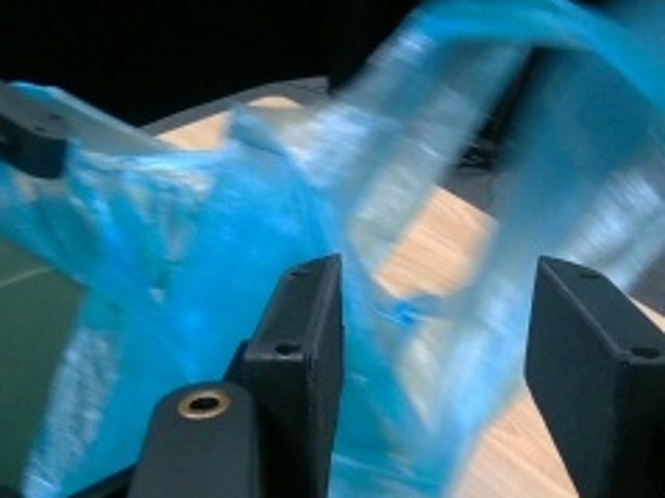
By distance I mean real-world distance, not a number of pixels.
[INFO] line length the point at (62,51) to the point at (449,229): 120.4 cm
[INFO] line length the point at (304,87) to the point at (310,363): 176.5 cm
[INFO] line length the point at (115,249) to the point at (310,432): 18.3 cm
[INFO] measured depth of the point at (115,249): 23.5 cm
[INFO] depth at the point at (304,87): 176.8 cm
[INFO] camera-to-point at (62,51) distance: 144.1 cm
